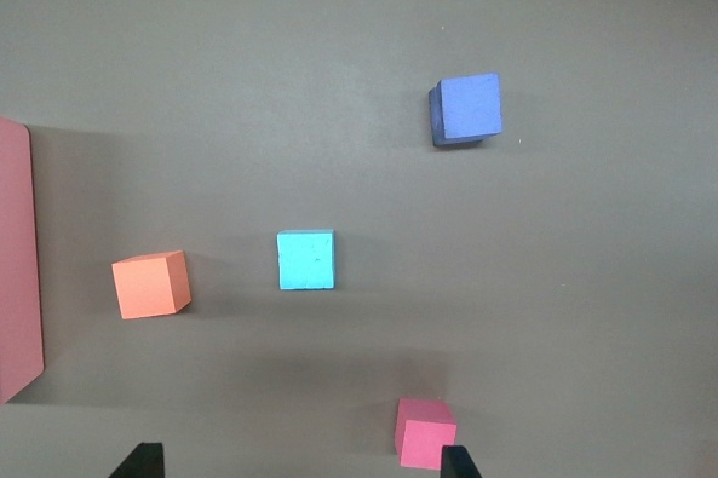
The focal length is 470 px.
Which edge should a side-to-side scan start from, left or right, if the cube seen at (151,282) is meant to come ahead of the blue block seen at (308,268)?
left

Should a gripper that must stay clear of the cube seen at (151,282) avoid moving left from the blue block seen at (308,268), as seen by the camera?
yes

